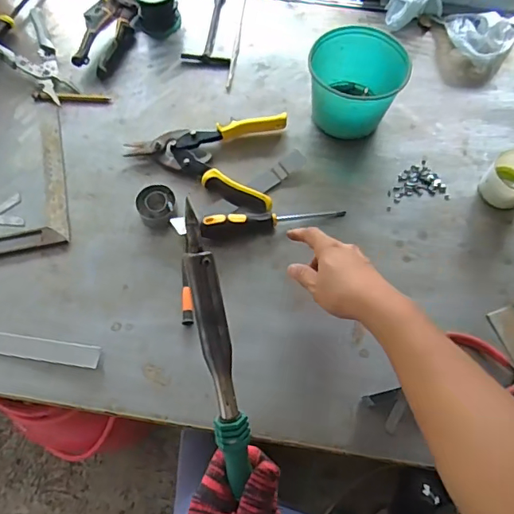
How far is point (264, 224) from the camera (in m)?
0.650
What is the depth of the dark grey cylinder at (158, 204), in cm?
67.0
